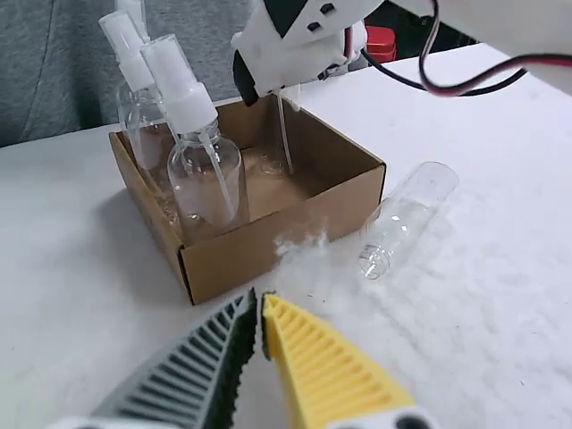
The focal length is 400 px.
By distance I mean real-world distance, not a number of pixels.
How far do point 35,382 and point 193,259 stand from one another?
10.7 centimetres

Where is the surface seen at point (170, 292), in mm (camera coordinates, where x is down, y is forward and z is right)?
(51, 265, -77)

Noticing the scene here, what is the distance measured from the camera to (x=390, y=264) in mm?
277

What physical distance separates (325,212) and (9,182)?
0.291 metres

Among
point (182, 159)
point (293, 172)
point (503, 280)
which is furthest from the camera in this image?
point (293, 172)

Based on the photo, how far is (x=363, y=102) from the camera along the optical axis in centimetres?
47.2

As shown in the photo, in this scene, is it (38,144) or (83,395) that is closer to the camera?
(83,395)

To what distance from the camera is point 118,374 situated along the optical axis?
0.222 m

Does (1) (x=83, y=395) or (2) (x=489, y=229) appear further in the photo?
(2) (x=489, y=229)

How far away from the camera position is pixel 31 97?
391 millimetres

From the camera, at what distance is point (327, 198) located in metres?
0.261

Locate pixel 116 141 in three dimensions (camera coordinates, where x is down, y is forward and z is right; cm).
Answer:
(-5.6, 31.0, -13.1)

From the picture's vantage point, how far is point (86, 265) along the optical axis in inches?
11.19

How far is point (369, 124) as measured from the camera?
43.1 cm

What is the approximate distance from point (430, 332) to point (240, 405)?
115mm

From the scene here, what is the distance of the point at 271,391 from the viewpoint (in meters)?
0.213

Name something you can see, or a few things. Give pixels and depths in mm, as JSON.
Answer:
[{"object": "box", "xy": [260, 241], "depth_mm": 251}, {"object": "small white fluff", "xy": [300, 246], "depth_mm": 276}]

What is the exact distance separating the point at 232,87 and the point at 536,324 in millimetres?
382
